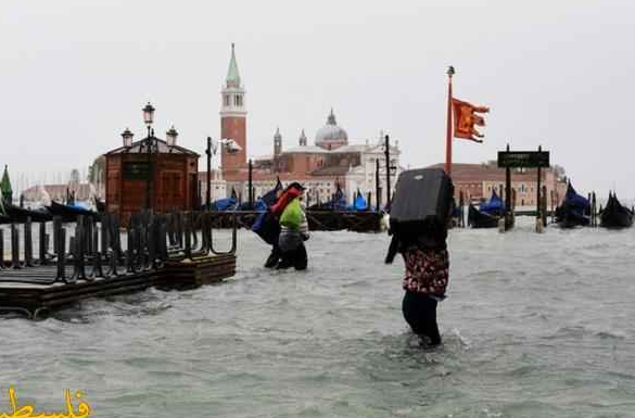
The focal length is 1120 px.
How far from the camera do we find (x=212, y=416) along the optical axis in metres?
6.57

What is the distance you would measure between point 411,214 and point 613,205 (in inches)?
2004

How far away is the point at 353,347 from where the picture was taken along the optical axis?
9.30 m

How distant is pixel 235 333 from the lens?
10.3m

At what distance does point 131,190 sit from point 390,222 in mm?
30226

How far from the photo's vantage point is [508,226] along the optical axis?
164 feet

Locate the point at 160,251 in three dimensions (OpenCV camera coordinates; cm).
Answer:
(-217, 58, 1543)

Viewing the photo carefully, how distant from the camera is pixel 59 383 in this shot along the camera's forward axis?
7.54m

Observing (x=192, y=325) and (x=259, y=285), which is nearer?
(x=192, y=325)

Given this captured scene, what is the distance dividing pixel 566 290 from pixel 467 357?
795cm

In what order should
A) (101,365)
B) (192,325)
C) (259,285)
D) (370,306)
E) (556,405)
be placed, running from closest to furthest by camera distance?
(556,405) → (101,365) → (192,325) → (370,306) → (259,285)

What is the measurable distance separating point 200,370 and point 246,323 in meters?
3.11

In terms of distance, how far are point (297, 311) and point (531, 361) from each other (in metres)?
4.15

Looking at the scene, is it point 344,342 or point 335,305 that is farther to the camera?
point 335,305

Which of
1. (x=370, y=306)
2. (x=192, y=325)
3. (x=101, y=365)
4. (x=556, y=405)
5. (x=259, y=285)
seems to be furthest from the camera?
(x=259, y=285)

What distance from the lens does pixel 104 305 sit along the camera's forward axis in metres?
12.3

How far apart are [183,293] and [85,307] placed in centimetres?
248

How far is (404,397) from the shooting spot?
23.1ft

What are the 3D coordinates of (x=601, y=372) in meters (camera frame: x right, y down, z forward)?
(2.08, 1.20, 8.22)

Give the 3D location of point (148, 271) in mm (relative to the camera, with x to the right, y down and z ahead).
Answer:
(-2186, 813, 14449)

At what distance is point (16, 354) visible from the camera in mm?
8797

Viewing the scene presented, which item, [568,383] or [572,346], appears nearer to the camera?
[568,383]

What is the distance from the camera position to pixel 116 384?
7527mm
